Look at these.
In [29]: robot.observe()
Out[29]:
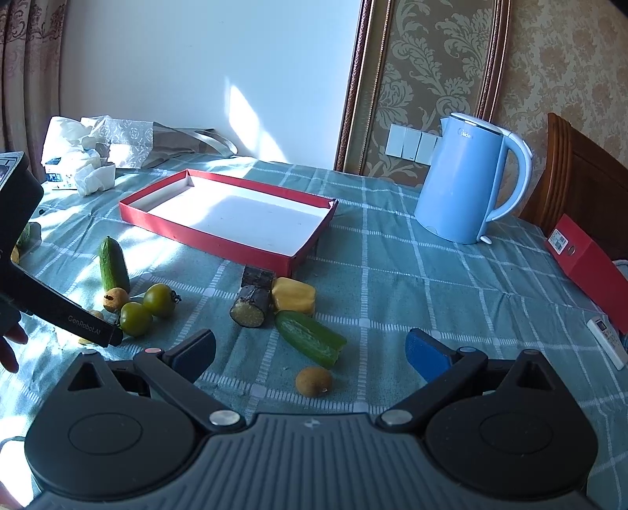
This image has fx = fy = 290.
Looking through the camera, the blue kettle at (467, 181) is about forty-six centimetres away.
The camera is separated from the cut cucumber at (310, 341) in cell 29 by twenty-six centimetres.
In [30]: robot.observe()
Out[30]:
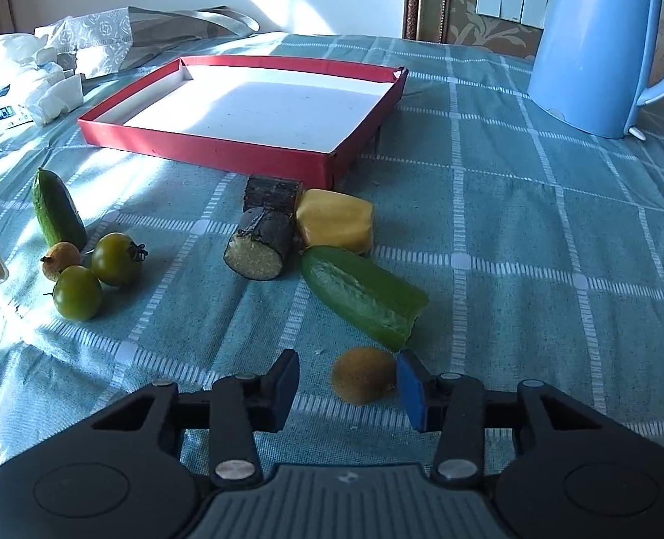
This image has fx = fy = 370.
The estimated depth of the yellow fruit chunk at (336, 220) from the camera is twenty-three centimetres.
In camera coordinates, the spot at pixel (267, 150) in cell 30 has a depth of twenty-six centimetres.
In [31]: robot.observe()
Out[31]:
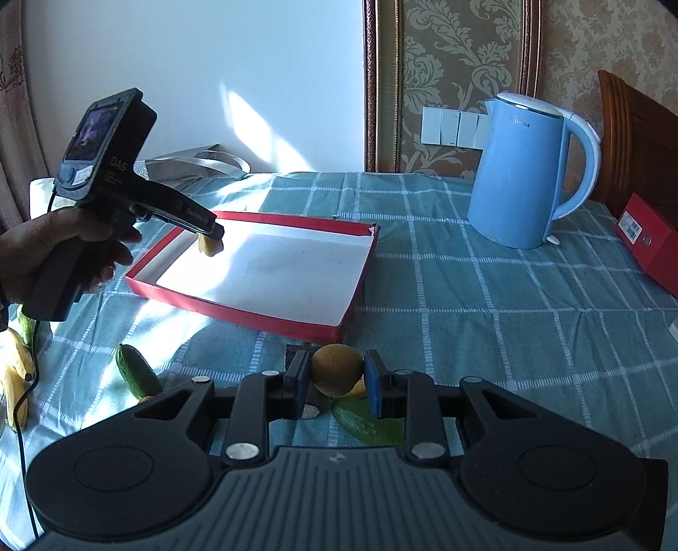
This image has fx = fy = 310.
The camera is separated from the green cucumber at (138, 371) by twenty-five centimetres.
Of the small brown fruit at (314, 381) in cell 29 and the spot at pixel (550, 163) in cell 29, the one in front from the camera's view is the small brown fruit at (314, 381) in cell 29.
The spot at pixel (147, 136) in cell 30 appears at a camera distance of twenty-nine centimetres.
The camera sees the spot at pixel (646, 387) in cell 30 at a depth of sixteen centimetres.
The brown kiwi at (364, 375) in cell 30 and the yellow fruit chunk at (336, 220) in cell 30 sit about ten centimetres from each other.
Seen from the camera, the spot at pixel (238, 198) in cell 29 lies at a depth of fifty-two centimetres.
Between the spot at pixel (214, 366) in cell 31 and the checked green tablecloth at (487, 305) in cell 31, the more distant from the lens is the checked green tablecloth at (487, 305) in cell 31.
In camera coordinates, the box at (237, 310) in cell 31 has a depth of thirty-three centimetres.
